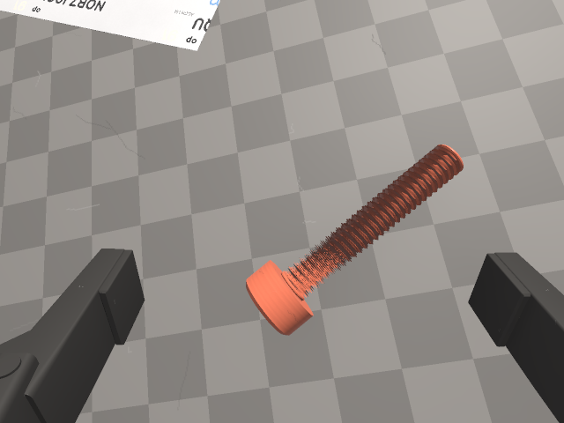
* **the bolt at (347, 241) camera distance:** 11.0 cm
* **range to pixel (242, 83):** 15.1 cm
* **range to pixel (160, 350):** 12.7 cm
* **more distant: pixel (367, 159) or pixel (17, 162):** Pixel (17, 162)
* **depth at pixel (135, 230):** 14.2 cm
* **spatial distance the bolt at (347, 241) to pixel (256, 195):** 4.3 cm
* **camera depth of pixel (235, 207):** 13.7 cm
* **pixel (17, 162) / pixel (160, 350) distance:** 11.4 cm
